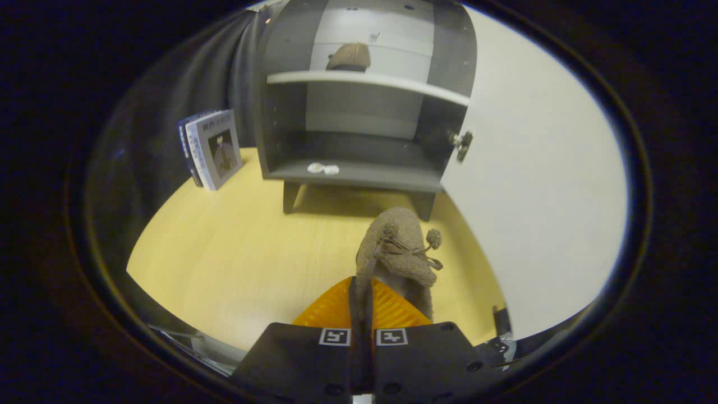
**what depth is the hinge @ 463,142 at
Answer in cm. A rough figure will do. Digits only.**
25

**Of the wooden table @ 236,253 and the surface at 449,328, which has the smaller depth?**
surface at 449,328

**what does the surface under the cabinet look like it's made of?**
it looks like light, yellowish wood.

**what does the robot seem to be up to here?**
it seems to be putting a slipper-like shoe away in the small cabinet, or taking it out.

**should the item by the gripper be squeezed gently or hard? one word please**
gently

